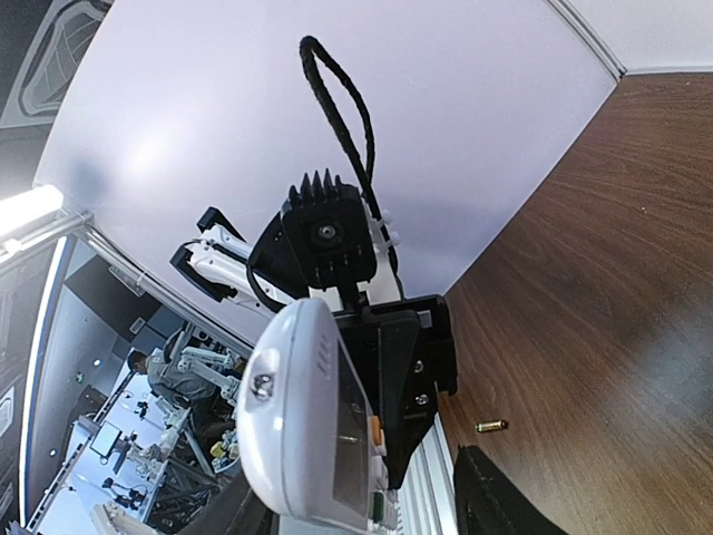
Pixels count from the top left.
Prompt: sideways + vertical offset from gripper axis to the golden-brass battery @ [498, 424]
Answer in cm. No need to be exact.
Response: right by 16 centimeters; down by 25 centimeters

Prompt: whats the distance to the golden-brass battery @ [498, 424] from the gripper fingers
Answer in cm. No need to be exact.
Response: approximately 38 centimeters

